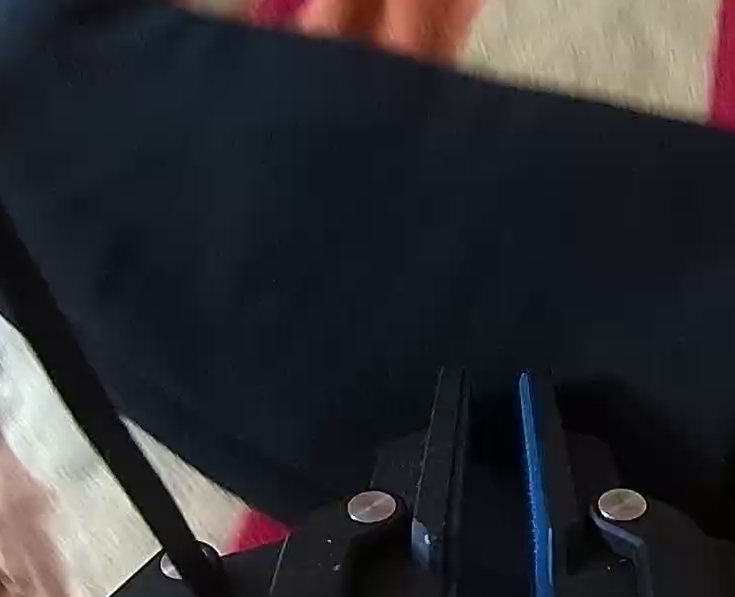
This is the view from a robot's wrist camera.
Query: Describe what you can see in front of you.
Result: A large, dark item that looks like cloth fills most of the view, lying over a pale surface with red patches. My gripper's two jaws reach in from the bottom, and some blurry skin, probably a person's, shows at the top edge.
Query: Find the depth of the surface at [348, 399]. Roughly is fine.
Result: 13 centimetres
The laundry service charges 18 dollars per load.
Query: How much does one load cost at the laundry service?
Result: One load costs 18 dollars.
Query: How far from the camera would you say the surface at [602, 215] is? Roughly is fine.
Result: 12 centimetres
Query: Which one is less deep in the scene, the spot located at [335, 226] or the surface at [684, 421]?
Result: the surface at [684, 421]
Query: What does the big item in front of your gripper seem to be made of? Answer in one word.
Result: Fabric
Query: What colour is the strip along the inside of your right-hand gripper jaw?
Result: Bright blue
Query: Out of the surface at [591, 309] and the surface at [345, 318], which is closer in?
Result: the surface at [591, 309]
